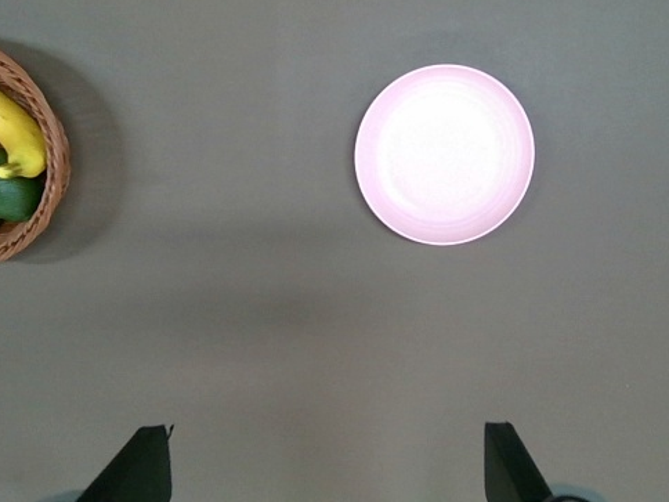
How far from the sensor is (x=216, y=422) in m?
0.691

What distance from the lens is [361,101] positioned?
23.53 inches

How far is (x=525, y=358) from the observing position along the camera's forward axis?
2.114ft

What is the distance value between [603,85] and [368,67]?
0.863 feet

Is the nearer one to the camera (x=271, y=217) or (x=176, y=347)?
(x=271, y=217)

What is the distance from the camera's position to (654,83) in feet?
1.869

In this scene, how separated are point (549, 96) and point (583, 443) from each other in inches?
16.93

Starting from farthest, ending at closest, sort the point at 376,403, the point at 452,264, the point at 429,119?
the point at 376,403 → the point at 452,264 → the point at 429,119

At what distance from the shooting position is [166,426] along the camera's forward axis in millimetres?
696

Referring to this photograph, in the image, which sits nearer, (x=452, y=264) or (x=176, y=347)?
(x=452, y=264)

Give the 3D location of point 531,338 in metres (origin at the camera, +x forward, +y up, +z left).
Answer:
(0.639, -0.106, -0.239)

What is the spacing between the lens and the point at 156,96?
0.614m

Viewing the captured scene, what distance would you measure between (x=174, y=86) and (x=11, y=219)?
228 millimetres

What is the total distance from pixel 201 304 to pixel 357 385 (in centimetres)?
21.5

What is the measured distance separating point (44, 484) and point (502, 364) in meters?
0.615

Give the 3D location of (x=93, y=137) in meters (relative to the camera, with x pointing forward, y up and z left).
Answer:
(0.630, 0.132, 0.279)

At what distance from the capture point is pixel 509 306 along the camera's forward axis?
2.076ft

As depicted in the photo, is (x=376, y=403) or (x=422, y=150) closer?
(x=422, y=150)

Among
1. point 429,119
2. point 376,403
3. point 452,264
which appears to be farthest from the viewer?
point 376,403

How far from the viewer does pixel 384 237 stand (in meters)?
0.627

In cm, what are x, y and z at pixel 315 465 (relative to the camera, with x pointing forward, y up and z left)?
(69.2, -27.5, 2.3)

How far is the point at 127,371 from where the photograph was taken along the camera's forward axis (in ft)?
2.250

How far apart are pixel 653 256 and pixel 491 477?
0.576 m
